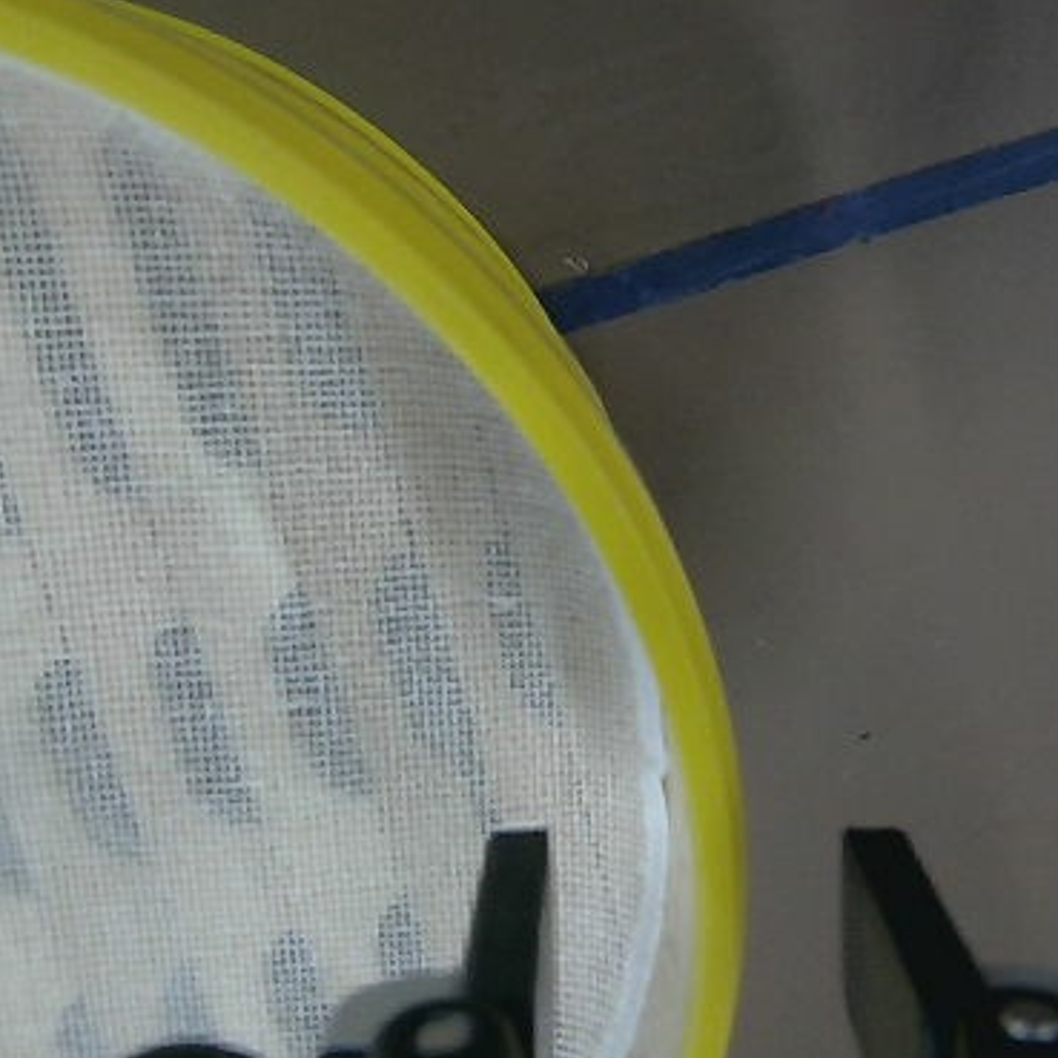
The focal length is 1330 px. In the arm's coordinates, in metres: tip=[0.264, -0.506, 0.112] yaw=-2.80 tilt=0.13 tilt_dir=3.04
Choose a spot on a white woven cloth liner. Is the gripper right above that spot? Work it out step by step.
White woven cloth liner: pixel (107, 549)
Spot straight below the gripper: (694, 910)
Error right in the picture ≈ -0.071 m
Error up in the picture ≈ 0.042 m
Picture right, in the arm's axes = (cos(yaw), sin(yaw)) = (cos(-2.80), sin(-2.80)) = (-0.942, -0.335)
Picture up, in the arm's axes = (-sin(yaw), cos(yaw)) = (0.335, -0.942)
Move = error right × picture right + error up × picture up = -0.071 × (-0.942, -0.335) + 0.042 × (0.335, -0.942) = (0.081, -0.016) m
Goal = tip + move = (0.264, -0.506) + (0.081, -0.016) = (0.345, -0.522) m
Distance to move = √(0.081² + (-0.016)²) = 0.083 m
Lined up (within 0.02 m)? 0.083 ≥ 0.02, so no
